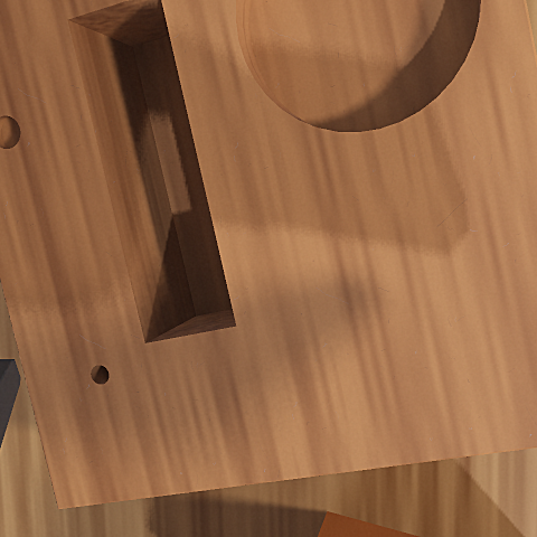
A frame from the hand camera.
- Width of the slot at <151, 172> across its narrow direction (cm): 2.3
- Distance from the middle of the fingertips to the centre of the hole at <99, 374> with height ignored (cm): 5.8
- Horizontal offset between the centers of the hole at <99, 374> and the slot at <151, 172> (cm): 5.1
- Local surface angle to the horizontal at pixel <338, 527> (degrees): 90
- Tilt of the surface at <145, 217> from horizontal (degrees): 90
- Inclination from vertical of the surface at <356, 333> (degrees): 90
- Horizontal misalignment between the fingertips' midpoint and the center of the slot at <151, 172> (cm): 5.2
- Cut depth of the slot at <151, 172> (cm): 3.5
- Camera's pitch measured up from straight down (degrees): 16
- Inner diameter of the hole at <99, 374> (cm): 0.5
